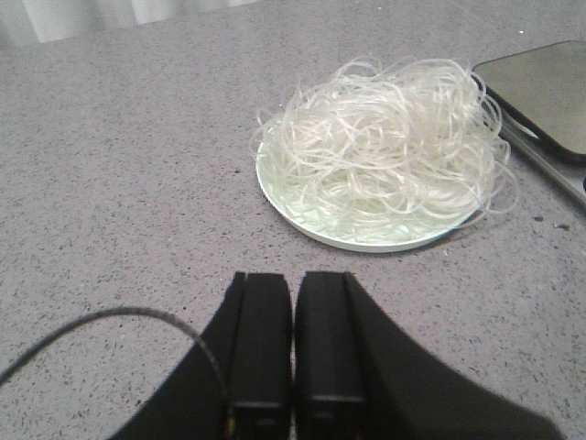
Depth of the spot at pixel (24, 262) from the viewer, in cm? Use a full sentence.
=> The spot at pixel (24, 262) lies at roughly 33.5 cm from the camera.
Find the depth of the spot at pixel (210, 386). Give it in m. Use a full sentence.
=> Relative to the camera, the spot at pixel (210, 386) sits at a depth of 0.073 m.
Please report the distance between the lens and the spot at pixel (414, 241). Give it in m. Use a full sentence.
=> The spot at pixel (414, 241) has a depth from the camera of 0.308 m.
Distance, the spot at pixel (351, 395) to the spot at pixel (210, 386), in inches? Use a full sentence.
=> The Euclidean distance from the spot at pixel (351, 395) to the spot at pixel (210, 386) measures 0.9 in.
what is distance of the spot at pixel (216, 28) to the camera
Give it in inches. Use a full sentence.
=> Seen from the camera, the spot at pixel (216, 28) lies at a depth of 23.6 in.
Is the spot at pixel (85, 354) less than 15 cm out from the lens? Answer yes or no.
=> No.
